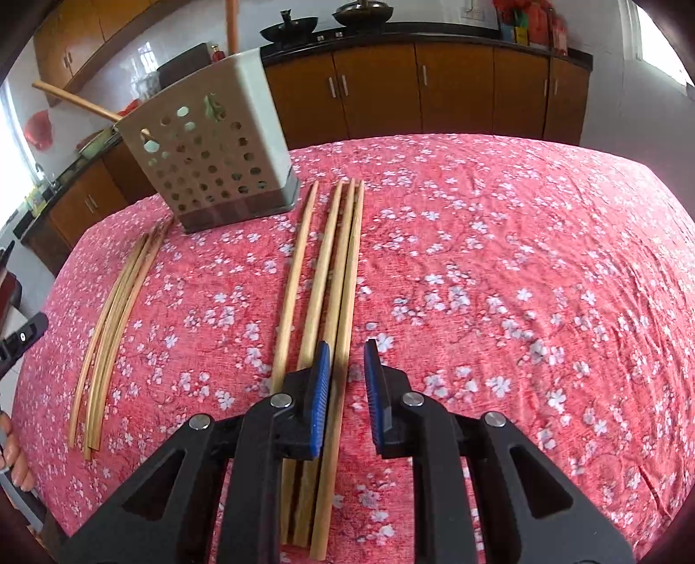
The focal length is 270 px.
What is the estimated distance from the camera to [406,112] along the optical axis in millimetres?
1120

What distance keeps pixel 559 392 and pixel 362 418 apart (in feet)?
0.35

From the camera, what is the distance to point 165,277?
0.687ft

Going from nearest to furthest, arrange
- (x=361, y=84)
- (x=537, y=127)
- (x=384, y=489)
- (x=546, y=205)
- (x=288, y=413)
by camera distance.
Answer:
(x=288, y=413) → (x=384, y=489) → (x=546, y=205) → (x=361, y=84) → (x=537, y=127)

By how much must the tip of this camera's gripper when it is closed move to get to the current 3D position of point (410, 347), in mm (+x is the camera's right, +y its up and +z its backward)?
(32, 2, -6)

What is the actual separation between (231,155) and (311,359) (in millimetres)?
166

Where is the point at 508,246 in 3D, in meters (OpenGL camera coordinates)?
(0.115, 0.026, -0.167)

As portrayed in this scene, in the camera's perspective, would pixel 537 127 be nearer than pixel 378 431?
No

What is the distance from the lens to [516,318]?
5.20 inches

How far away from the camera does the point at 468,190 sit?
21.2 cm

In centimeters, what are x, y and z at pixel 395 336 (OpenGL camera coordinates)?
(2.6, -2.9, -14.1)

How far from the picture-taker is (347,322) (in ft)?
0.48

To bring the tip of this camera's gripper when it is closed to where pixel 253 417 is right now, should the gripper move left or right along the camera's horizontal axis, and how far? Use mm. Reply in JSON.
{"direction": "left", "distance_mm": 26}

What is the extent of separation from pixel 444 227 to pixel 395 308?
0.08 m

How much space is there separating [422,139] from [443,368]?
0.894 feet

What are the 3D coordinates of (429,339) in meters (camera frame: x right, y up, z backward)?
(0.044, -0.031, -0.136)

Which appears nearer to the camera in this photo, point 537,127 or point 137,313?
point 137,313

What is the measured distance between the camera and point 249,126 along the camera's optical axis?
164 millimetres

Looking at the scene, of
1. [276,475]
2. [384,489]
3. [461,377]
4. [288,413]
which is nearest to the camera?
[276,475]

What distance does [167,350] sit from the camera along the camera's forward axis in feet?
0.52

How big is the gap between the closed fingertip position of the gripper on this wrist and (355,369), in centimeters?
1.0

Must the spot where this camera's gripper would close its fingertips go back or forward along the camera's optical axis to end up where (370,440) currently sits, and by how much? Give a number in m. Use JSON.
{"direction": "back", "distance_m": 0.020}

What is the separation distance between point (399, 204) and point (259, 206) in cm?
12.2

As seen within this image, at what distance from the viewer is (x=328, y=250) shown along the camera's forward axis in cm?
18.3

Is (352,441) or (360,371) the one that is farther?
(360,371)

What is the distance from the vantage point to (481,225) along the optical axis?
0.597ft

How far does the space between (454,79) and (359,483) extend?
1.47m
